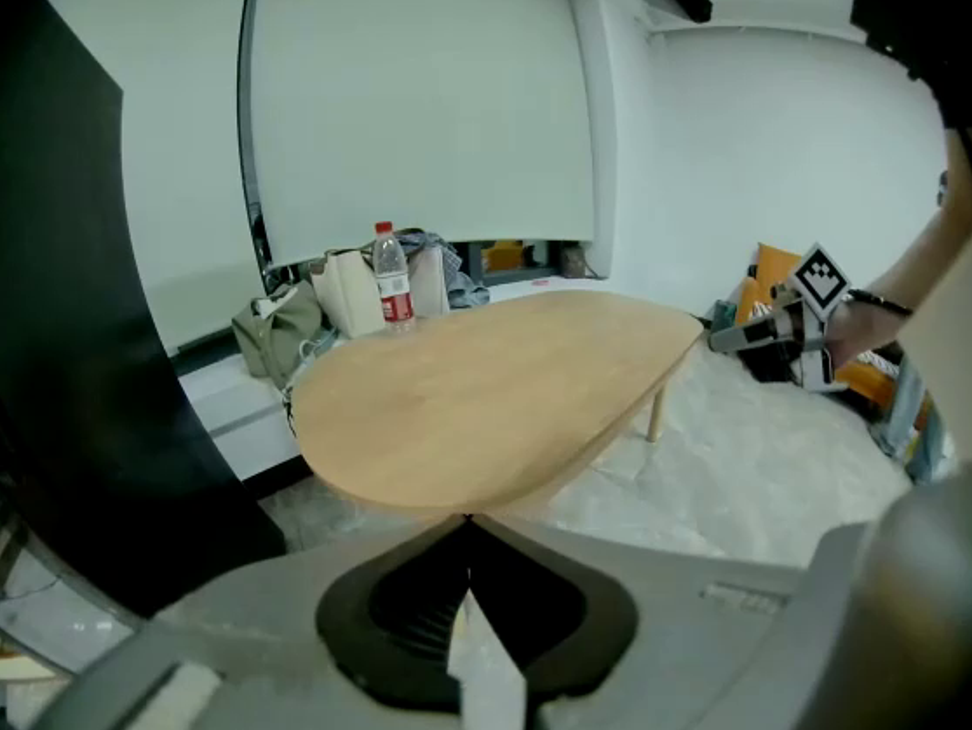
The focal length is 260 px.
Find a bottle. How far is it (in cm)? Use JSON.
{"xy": [394, 276], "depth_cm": 45.0}
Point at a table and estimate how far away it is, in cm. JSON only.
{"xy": [488, 391], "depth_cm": 32.4}
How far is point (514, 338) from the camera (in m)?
0.472
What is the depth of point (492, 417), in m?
0.279
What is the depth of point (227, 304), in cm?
59.4
